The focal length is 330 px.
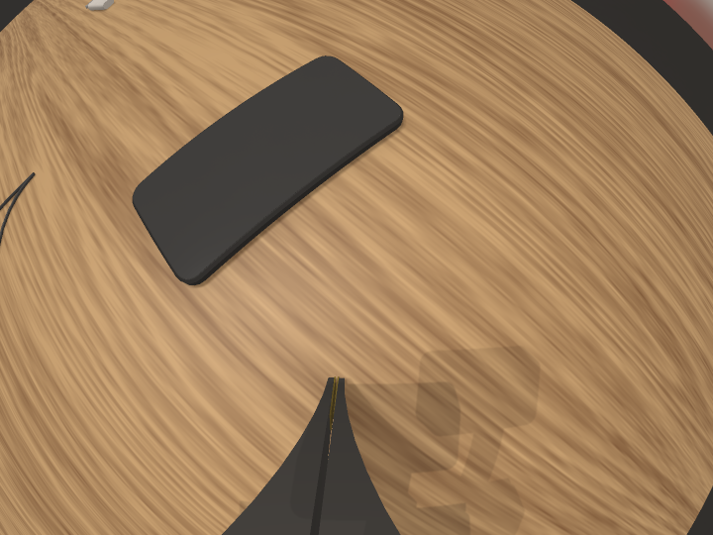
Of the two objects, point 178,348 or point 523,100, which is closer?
point 178,348

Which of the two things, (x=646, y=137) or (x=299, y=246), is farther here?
(x=646, y=137)

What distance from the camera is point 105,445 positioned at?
12.9 cm

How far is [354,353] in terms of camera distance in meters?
0.149

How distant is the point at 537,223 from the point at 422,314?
0.284 ft

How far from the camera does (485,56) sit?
0.658 ft

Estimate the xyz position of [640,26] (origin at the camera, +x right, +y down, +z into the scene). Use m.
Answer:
(1.961, -1.666, 1.266)

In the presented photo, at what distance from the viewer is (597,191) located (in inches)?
6.99

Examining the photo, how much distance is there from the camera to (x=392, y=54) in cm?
19.5

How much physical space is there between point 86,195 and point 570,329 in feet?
0.992

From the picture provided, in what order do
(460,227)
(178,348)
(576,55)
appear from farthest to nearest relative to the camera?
1. (576,55)
2. (460,227)
3. (178,348)

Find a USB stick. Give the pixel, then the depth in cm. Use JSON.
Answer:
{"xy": [99, 4], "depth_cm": 20.8}

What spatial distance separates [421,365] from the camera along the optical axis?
149 millimetres

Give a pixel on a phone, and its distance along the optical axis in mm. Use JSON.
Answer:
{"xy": [259, 163], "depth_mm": 161}

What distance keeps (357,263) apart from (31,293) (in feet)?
0.711

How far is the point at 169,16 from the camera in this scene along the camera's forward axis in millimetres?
207

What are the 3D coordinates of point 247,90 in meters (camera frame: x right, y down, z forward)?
(-0.069, -0.112, 0.183)

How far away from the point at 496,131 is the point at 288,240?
0.463 feet

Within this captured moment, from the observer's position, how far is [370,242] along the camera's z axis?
16.2cm
